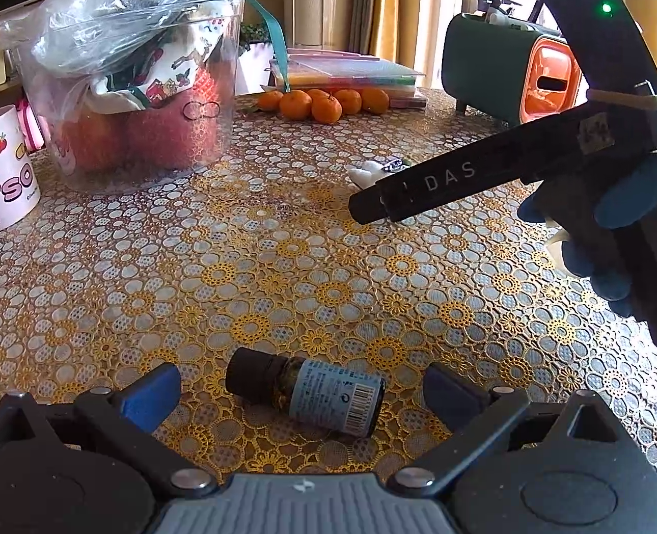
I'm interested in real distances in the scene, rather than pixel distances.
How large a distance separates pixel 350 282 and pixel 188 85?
21.2 cm

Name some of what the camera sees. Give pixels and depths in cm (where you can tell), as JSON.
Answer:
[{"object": "toy", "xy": [366, 174]}, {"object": "small dark bottle", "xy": [307, 394], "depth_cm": 12.9}]

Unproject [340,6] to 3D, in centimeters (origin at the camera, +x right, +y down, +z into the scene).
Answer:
(7.1, -110.0, 134.3)

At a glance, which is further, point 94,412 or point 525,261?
point 525,261

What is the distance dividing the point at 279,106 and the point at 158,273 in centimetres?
27.3

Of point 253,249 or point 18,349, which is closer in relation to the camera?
point 18,349

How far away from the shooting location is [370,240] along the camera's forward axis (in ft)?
0.787

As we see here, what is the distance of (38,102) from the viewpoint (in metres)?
0.224

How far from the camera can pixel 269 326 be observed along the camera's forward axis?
0.595 ft

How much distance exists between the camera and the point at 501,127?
46.0 centimetres

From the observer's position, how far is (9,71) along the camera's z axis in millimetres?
1050

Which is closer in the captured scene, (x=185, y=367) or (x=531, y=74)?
(x=185, y=367)

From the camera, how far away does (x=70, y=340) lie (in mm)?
162

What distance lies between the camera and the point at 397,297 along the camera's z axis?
201mm

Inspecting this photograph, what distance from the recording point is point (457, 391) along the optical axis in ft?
0.350

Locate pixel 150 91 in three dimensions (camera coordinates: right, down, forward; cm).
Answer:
(-13.2, -13.4, 24.5)

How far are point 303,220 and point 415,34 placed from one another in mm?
1517

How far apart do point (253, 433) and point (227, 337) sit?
52 millimetres
